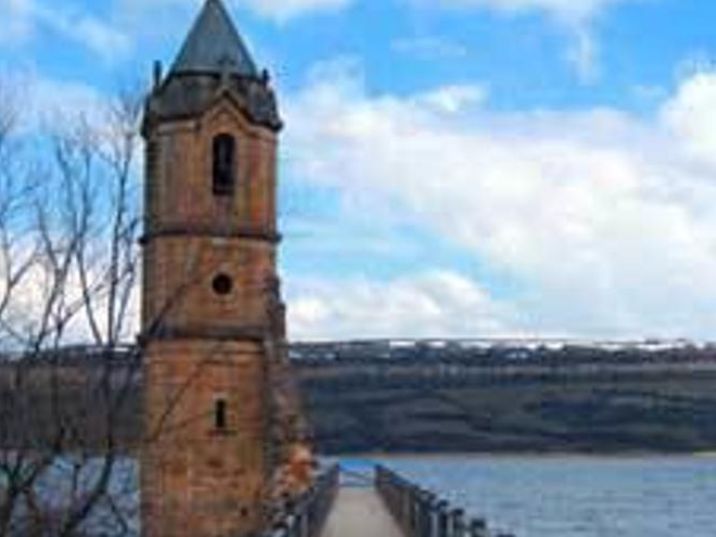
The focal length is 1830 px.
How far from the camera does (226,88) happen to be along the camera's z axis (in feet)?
106

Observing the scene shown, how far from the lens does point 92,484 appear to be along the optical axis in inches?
576

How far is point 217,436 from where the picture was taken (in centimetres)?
3260

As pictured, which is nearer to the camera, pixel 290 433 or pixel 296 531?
pixel 296 531

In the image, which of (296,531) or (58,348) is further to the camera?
(296,531)

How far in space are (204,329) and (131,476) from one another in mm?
16277

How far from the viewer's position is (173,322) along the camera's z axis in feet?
104

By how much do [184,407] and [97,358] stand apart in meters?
19.2

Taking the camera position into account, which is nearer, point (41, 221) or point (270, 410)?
point (41, 221)

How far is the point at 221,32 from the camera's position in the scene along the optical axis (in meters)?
33.3

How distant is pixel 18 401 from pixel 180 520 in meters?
18.7

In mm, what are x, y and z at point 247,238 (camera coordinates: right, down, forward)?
(-1946, -537, 32348)

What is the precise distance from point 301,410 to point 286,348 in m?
1.61

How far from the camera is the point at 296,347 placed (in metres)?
66.7

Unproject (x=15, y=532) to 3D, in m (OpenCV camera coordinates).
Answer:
(-2.51, 1.94, 13.45)

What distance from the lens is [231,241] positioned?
106 feet

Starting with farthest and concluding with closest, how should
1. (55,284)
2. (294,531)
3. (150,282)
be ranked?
1. (150,282)
2. (294,531)
3. (55,284)

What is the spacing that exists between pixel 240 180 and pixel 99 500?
62.9 feet

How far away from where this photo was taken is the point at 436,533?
2239 cm

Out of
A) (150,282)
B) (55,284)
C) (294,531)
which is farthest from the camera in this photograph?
(150,282)

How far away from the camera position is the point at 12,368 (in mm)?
13467

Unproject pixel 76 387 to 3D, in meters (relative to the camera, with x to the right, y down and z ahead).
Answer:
(-2.16, 0.91, 14.03)

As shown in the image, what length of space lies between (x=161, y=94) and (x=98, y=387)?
64.2 feet
